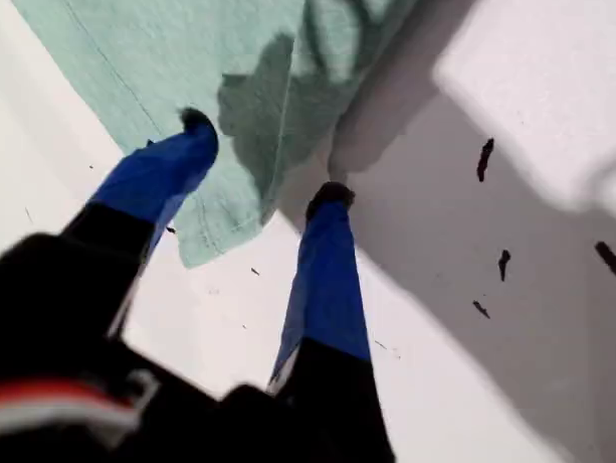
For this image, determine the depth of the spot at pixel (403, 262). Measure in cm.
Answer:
15.4
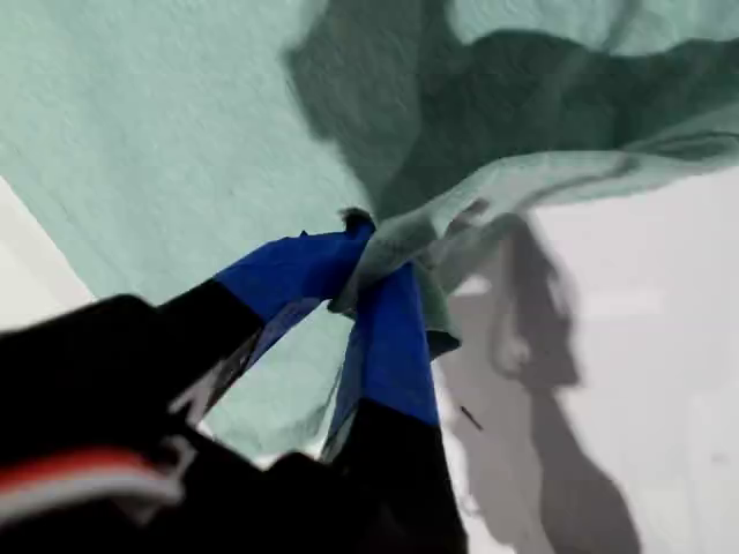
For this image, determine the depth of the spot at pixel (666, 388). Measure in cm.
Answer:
23.4
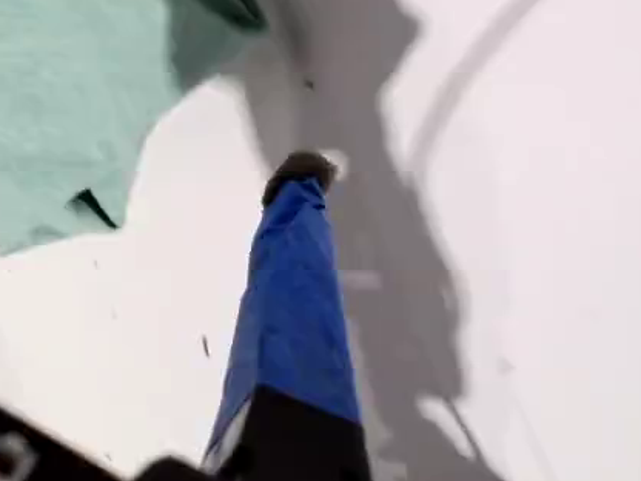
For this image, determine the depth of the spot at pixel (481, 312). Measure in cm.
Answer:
31.4
